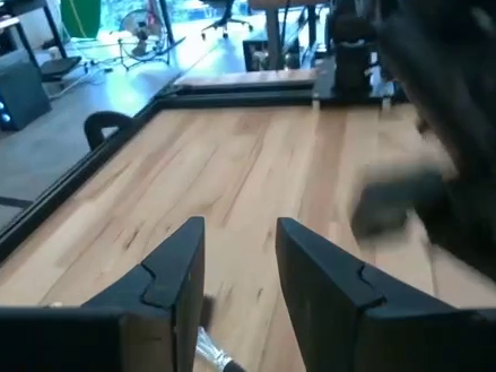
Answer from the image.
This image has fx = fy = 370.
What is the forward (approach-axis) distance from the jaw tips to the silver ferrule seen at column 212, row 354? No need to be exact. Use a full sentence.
In the pointing direction, the distance still to close between the jaws and the silver ferrule seen at column 212, row 354 is 116 mm.
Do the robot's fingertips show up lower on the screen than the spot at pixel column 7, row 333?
No.
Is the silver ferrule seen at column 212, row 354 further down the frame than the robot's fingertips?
Yes.
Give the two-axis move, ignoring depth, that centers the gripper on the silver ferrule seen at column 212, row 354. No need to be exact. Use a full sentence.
You point straight at the silver ferrule seen at column 212, row 354 after moving 8 mm to the left and 169 mm down.
